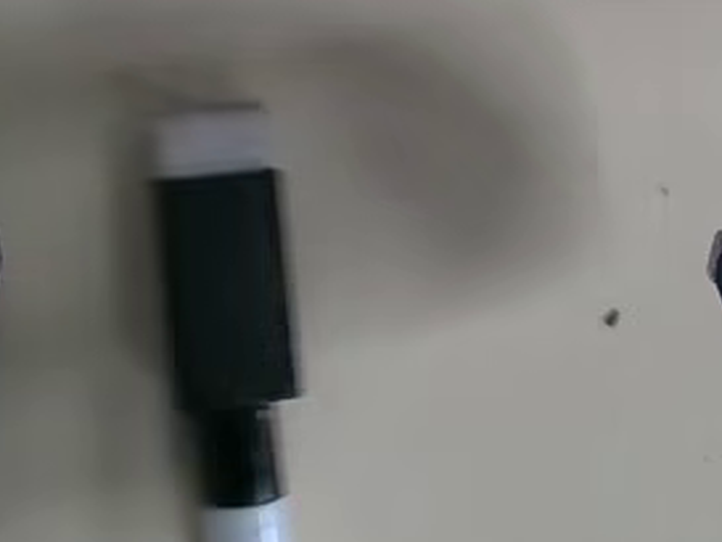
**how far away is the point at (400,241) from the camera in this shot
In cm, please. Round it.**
The point at (400,241) sits about 12 cm away.

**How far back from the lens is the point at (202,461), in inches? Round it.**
Approximately 4 in.

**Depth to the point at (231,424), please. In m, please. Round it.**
Around 0.11 m.

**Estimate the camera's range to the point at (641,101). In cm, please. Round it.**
13 cm.

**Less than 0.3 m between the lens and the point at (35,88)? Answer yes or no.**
Yes.

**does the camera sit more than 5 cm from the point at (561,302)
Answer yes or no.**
Yes.

